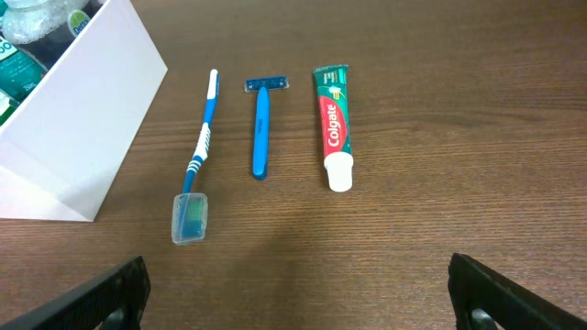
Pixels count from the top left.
Should the gripper head left in the camera's view if it wants to get sideways closer to the toothbrush at pixel (200, 154)? Answer: Yes
Were the toothbrush at pixel (200, 154) and the toothpaste tube at pixel (328, 74) swapped, would the camera then see the toothbrush at pixel (200, 154) to the right or left of the toothpaste tube at pixel (328, 74)? Answer: Right
If the photo is revealed on screen with a downward wipe, which of the toothbrush at pixel (200, 154) or the toothpaste tube at pixel (328, 74) shows up first? Answer: The toothpaste tube
